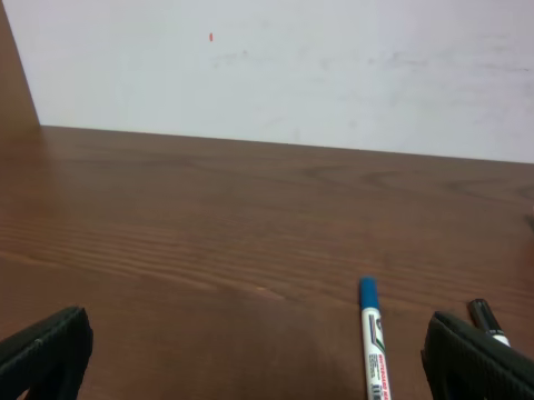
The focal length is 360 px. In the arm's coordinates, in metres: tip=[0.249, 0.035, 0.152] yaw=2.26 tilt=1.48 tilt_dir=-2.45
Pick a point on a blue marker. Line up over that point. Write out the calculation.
Blue marker: at (374, 338)
Going straight down, the gripper lands: below the picture
Offset right in the picture ≈ 0.091 m
Offset up in the picture ≈ 0.113 m
Picture right, in the arm's axes = (cos(yaw), sin(yaw)) = (cos(2.26), sin(2.26)) = (-0.636, 0.772)
Picture up, in the arm's axes = (-sin(yaw), cos(yaw)) = (-0.772, -0.636)
Move = offset right × picture right + offset up × picture up = 0.091 × (-0.636, 0.772) + 0.113 × (-0.772, -0.636) = (-0.145, -0.002) m
New position = tip + move = (0.249, 0.035) + (-0.145, -0.002) = (0.104, 0.033) m
Length of the move = √((-0.145)² + (-0.002)²) = 0.145 m
Lined up before the move (within 0.02 m)? 0.145 ≥ 0.02, so no
